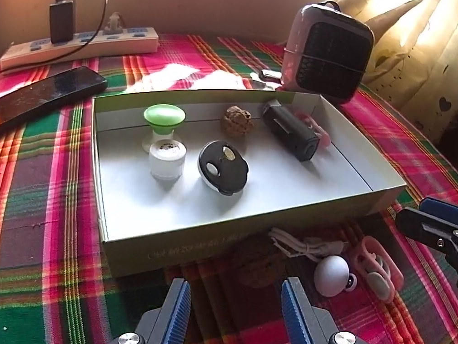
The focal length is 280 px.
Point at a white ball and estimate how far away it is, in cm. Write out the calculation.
Position in the image: (333, 276)
Endpoints: (313, 283), (349, 269)
Apparent size = √((349 - 313)² + (283 - 269)²) = 39 px
True size ≈ 2.3 cm
Depth = focal length · true size / apparent size = 280 · 2.3 / 39 = 16.5 cm
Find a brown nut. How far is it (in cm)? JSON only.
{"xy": [237, 121], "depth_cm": 23.2}
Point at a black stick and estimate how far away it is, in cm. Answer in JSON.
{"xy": [290, 130], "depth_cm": 24.4}
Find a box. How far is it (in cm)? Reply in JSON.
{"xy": [349, 205], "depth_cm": 18.8}
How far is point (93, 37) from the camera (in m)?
0.30
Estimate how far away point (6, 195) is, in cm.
15.8
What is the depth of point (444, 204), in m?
0.17
